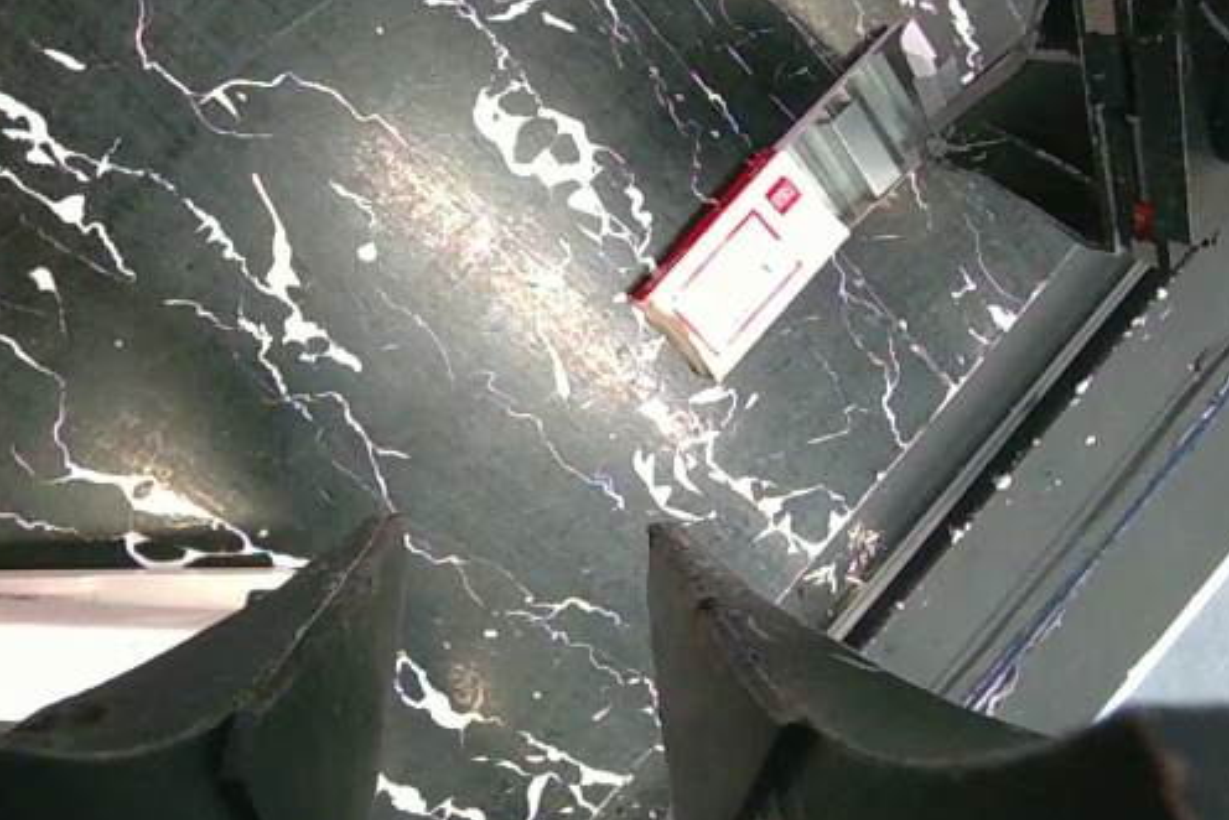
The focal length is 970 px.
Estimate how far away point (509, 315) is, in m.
0.31
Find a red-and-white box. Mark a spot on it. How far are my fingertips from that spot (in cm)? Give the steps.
Where the fingertips would meet: at (521, 546), depth: about 14.9 cm
Red-and-white box: at (769, 236), depth: about 31.6 cm
Ahead = object depth - fingertip depth = 31.6 - 14.9 = 16.7 cm
Right of the fingertips: about 7.9 cm
Down from the fingertips: about -7.9 cm
Distance = sqrt(ahead^2 + right^2 + down^2) = sqrt(16.7^2 + 7.9^2 + (-7.9)^2) = 20.1 cm
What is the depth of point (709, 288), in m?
0.31
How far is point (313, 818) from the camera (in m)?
0.09
